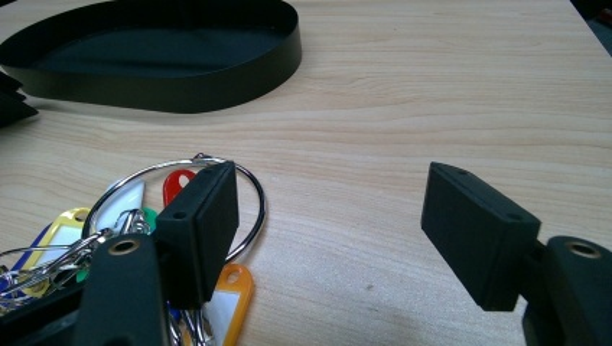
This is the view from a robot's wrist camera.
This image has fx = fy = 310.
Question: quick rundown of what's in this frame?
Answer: A black two-jaw gripper is over a light wood-grain table, with a metal ring and a bunch of keys with colorful tags at the left jaw and a black oval tray behind.

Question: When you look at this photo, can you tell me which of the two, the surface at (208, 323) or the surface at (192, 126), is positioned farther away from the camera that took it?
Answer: the surface at (192, 126)

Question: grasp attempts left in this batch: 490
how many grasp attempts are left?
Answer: 490 grasp attempts

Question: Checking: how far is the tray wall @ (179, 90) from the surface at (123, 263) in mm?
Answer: around 180mm

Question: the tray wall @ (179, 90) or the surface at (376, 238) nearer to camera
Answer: the surface at (376, 238)

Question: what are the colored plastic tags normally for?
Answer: Labeling keys

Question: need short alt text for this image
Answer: Gripper over keys with colorful tags

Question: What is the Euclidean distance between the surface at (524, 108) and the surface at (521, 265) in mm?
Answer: around 167mm

